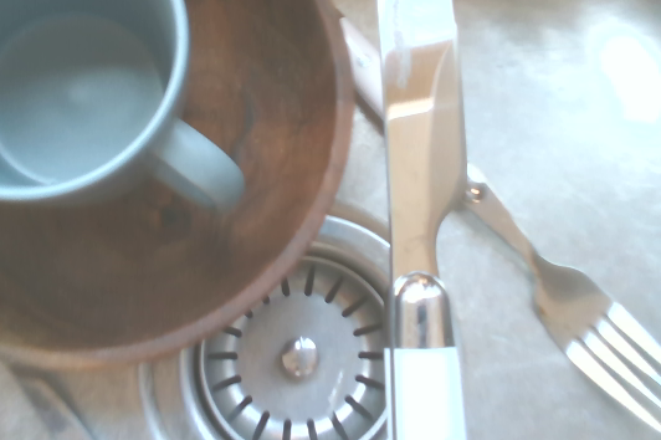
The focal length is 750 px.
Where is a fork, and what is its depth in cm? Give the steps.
Position in the image: (590, 326)
Edge pixels: (542, 320), (586, 276)
Size in pixels = √((586 - 542)² + (320 - 276)²) = 62 px
Physical size ≈ 2.4 cm
Distance = focal length · physical size / size in pixels = 750 · 2.4 / 62 = 29.0 cm
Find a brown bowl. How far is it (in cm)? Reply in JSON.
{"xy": [129, 279], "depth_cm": 26.8}
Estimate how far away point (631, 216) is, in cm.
29.4
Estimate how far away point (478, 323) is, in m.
0.285
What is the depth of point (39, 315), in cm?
24.7
